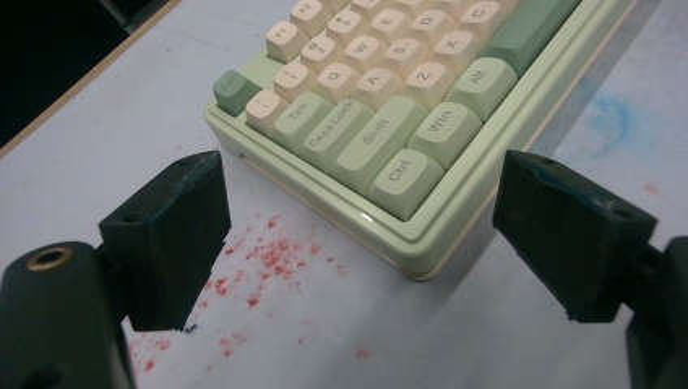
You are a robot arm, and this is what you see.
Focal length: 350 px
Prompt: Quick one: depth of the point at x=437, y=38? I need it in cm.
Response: Approximately 14.8 centimetres

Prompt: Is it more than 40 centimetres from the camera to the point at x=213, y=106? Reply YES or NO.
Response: NO

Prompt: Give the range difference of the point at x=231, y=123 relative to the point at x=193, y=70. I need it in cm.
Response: Approximately -10.8 centimetres

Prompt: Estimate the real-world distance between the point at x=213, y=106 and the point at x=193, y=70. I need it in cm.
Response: Approximately 12.1 centimetres

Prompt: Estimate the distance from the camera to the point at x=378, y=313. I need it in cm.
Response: Approximately 12.5 centimetres

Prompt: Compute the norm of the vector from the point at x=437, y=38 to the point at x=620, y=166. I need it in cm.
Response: Approximately 8.4 centimetres

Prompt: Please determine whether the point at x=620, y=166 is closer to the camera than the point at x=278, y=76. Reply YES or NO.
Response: YES

